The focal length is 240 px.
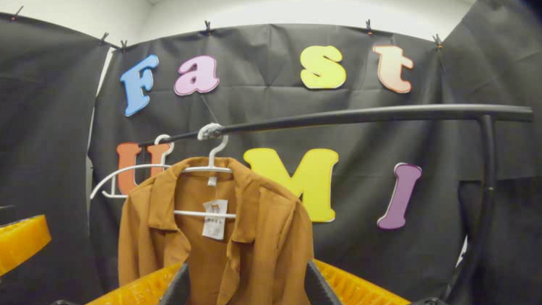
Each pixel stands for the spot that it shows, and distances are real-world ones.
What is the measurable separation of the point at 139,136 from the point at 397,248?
50.36 inches

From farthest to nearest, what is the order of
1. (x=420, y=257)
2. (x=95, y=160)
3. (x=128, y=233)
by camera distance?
(x=95, y=160) > (x=420, y=257) > (x=128, y=233)

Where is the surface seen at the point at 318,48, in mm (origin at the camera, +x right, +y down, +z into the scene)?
(225, -540, 949)

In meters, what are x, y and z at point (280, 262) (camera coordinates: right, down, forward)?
(0.024, 0.244, 0.411)

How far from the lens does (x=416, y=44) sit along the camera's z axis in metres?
0.885

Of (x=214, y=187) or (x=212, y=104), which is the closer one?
(x=214, y=187)

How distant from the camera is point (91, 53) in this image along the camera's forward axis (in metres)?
0.914

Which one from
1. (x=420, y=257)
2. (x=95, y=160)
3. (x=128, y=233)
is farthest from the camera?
(x=95, y=160)

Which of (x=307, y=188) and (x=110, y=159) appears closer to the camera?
(x=307, y=188)

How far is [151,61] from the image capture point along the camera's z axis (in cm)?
103.3

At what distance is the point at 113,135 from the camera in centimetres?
98.5

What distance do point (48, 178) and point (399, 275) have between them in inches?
65.66

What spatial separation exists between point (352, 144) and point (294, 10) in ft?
4.081

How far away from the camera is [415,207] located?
0.775 metres

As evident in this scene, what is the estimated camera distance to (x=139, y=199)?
0.406 meters

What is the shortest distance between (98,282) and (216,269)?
40.87 inches

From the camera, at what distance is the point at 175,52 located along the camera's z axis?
104.4 centimetres

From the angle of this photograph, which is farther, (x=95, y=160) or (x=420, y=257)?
(x=95, y=160)

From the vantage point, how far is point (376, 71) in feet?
2.894

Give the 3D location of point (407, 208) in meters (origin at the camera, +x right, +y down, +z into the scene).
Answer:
(0.548, 0.231, 0.780)

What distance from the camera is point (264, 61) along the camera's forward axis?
97.4cm

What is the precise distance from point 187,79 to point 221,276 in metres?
0.940

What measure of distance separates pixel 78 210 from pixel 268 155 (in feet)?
3.267
